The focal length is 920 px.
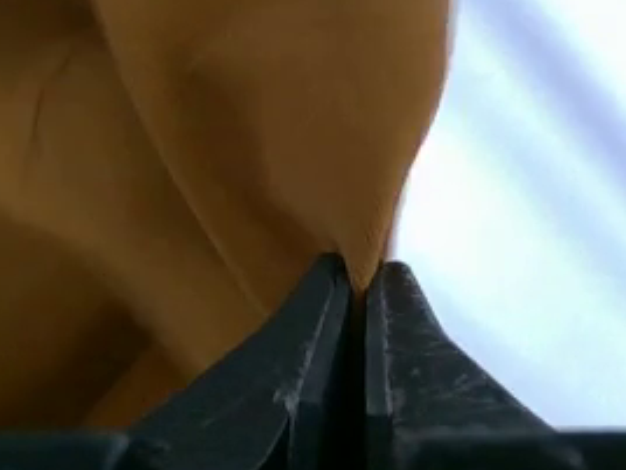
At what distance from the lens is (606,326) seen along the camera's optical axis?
445mm

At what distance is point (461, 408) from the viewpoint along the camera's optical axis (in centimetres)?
8.5

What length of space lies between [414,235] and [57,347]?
0.545ft

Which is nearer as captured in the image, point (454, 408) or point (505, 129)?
point (454, 408)

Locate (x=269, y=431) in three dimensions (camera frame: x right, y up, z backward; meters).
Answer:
(-0.004, -0.017, -0.080)

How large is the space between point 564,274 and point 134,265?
0.24 m

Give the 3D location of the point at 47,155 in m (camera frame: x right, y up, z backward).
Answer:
(-0.073, 0.022, -0.259)

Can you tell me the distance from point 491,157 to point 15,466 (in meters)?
0.38

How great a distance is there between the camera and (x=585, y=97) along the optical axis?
1.402ft

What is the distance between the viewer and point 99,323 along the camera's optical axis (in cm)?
25.9

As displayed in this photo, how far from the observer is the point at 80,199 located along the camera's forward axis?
10.20 inches

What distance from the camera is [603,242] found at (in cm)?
44.0

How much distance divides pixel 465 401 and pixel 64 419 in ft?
0.68

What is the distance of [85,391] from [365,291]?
15.4 cm

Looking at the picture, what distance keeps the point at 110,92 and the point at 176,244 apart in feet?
0.15

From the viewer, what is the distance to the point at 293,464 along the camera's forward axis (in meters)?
0.07

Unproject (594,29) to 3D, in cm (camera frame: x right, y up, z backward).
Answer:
(13.7, 10.0, -42.8)

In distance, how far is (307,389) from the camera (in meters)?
0.09

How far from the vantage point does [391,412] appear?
8.4cm
